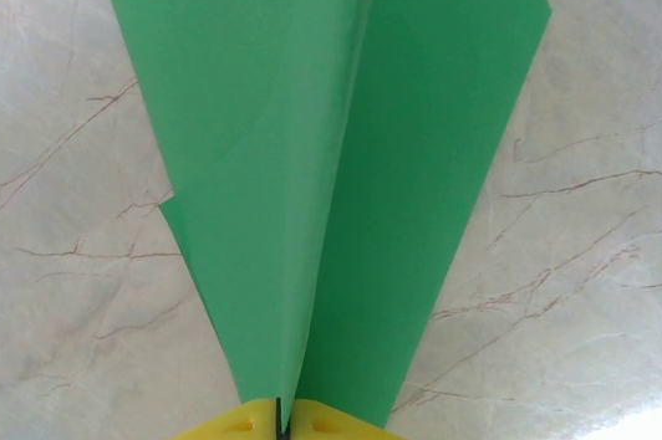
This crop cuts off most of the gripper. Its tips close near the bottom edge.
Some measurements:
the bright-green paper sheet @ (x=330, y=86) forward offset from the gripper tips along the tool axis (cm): 5
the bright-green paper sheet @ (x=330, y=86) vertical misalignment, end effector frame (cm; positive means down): -6
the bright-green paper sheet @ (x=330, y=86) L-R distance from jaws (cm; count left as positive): -1
